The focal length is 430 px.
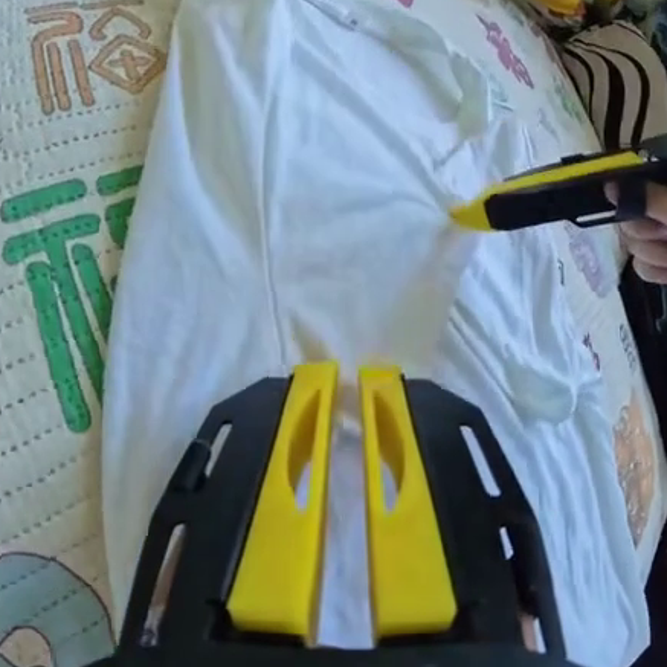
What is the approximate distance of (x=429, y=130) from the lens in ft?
0.982

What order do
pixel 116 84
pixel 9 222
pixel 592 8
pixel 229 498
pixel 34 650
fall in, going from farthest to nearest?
pixel 592 8 → pixel 116 84 → pixel 9 222 → pixel 34 650 → pixel 229 498

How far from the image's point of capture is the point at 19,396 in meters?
0.126

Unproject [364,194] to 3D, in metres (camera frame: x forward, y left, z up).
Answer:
(0.239, -0.017, 0.080)

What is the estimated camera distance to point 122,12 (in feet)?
0.586

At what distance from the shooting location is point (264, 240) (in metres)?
0.200

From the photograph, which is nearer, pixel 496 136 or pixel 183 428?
pixel 183 428

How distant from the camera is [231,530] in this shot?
0.072 metres

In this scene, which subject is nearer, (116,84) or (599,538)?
(116,84)

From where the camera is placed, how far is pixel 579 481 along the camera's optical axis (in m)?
0.317

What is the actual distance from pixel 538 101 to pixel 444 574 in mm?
641

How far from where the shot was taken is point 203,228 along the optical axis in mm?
182

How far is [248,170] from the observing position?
0.637 ft

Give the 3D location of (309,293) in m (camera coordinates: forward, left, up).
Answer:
(0.210, 0.012, 0.020)

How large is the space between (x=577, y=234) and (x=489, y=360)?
302 millimetres

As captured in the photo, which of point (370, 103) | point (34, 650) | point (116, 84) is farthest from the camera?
point (370, 103)

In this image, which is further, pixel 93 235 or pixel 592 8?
pixel 592 8

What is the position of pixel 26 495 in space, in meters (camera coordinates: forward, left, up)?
(0.120, 0.107, -0.054)

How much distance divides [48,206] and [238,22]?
0.496 ft

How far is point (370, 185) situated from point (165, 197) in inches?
4.79

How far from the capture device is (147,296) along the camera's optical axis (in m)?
0.158

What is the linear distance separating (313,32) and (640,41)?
819 mm

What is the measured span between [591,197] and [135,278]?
21.0 cm
